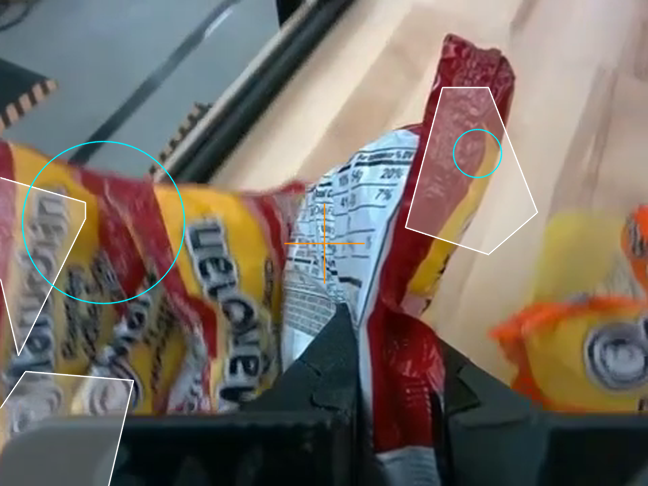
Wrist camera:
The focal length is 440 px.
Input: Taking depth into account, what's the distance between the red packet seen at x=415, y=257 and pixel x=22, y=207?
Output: I get 5.6 in.
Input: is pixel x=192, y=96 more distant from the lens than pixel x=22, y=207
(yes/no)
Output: yes
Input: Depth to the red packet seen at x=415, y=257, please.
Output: Around 3.4 in.
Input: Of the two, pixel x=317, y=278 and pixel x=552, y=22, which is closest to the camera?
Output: Pixel x=317, y=278, by the look of it.
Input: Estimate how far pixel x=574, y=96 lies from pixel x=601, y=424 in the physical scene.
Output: They're about 13.6 in apart.
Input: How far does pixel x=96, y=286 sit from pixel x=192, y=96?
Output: It comes to 64.2 in.
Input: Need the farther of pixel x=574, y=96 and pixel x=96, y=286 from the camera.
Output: Looks like pixel x=574, y=96.
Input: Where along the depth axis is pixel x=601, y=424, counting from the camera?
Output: That's 1.4 in.
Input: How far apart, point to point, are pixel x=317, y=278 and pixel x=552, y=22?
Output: That's roughly 14.4 in.
